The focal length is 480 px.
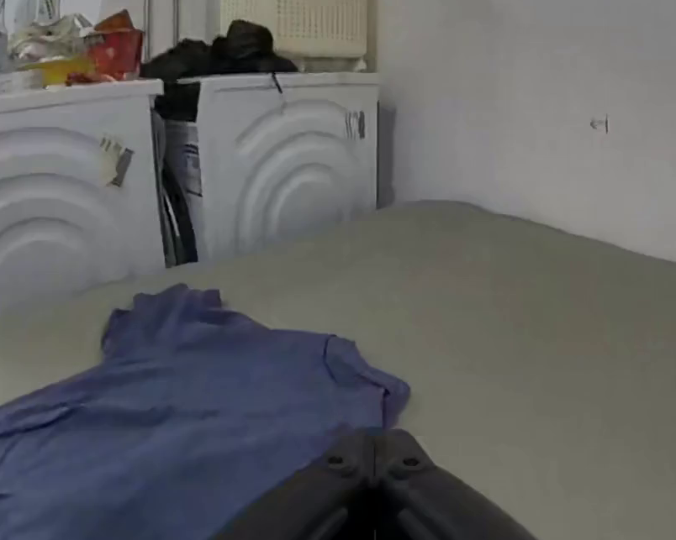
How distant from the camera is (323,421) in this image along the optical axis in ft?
1.524

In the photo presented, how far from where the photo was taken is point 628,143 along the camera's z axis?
91.1 centimetres

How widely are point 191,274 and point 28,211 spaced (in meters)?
0.320

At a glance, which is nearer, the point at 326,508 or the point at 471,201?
the point at 326,508

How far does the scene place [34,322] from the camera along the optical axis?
0.650m

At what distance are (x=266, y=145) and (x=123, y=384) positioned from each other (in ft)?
2.226

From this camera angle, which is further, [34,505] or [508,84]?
[508,84]

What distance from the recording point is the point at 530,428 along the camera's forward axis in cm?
43.7

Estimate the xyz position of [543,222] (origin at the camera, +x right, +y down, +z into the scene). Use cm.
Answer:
(51.8, -11.3, 112.7)

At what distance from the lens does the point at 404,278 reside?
2.639ft

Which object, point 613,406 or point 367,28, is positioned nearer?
point 613,406

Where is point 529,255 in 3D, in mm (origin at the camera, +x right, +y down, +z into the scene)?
(377, -24, 894)

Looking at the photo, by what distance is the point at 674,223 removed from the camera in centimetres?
87.6

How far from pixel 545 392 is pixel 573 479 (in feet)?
0.446

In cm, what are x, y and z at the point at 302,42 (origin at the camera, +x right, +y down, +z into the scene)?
(-10.1, -58.5, 114.0)

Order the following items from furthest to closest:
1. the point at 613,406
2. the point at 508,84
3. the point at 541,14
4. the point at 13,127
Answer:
the point at 508,84, the point at 541,14, the point at 13,127, the point at 613,406

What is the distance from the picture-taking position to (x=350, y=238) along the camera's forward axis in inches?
39.66

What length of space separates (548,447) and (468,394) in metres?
0.112

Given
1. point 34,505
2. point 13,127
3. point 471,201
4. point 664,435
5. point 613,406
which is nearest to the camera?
point 34,505

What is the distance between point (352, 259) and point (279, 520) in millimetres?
814

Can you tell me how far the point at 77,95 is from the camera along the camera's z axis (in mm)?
732

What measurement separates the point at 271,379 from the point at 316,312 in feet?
0.575

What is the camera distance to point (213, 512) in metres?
0.359
